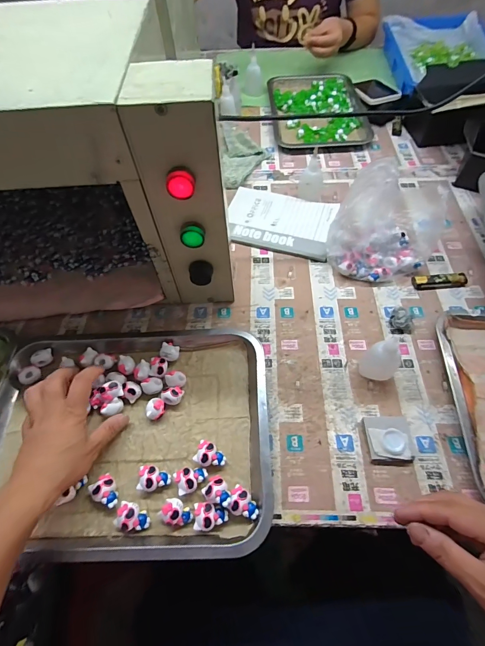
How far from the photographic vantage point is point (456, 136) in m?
0.60

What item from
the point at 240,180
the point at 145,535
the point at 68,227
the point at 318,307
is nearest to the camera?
the point at 145,535

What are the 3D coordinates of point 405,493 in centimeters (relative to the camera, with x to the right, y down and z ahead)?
(17.8, 18.7, 35.5)

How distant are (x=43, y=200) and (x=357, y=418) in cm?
65.4

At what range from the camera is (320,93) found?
2.540 ft

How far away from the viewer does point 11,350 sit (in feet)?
1.47

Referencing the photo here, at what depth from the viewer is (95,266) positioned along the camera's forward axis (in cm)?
52.5

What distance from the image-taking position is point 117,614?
1.978 feet

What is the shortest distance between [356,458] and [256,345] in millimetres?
182

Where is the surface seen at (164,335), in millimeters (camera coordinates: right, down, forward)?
(-113, 19, 475)

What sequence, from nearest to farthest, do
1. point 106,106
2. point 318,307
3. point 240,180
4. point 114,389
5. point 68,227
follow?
point 106,106 → point 114,389 → point 318,307 → point 68,227 → point 240,180

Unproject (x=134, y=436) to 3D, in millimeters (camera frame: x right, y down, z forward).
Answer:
(-131, 138, 398)

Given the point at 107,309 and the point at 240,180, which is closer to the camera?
the point at 107,309

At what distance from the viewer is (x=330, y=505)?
0.35 meters

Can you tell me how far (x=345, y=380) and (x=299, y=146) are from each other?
524mm

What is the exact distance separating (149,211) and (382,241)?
1.159 feet

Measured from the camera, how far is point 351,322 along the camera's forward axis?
0.48 m

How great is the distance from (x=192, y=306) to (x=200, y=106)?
27.9cm

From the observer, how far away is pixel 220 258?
0.43 metres

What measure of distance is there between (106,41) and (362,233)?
39.5 cm

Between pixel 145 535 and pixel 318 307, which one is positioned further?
pixel 318 307

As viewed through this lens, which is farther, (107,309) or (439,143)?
(439,143)

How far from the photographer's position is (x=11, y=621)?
0.928 ft
